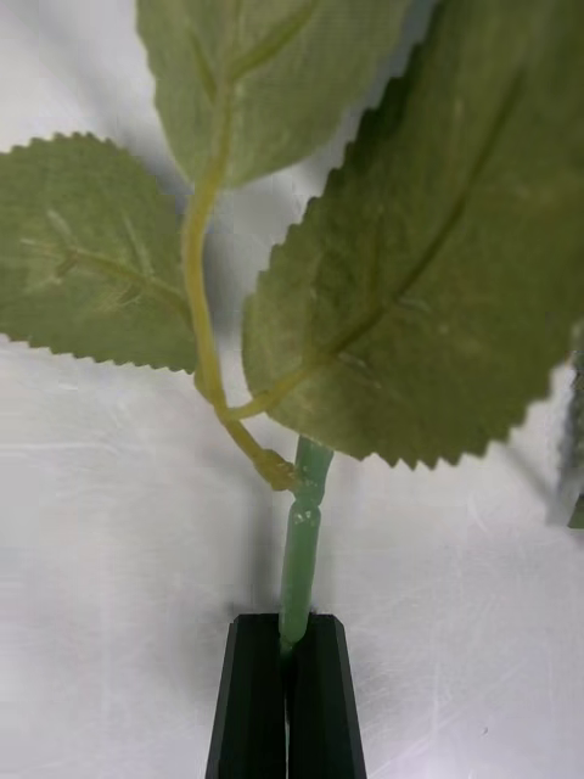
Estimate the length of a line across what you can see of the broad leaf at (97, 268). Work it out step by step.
Actual size ≈ 3.5 cm
Edge pixels: (97, 140), (97, 359)
Size in the image = 359 − 140 = 219 px
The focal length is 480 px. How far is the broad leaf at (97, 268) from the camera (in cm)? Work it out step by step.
Depth = focal length × actual size ÷ size in the image = 480 × 3.5 ÷ 219 = 7.7 cm
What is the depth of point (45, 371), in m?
0.089
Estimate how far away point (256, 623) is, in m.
0.104
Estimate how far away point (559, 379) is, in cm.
9.6
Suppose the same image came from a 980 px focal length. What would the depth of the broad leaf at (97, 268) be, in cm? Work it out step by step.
Depth = focal length × actual size ÷ size in the image = 980 × 3.5 ÷ 219 = 15.7 cm
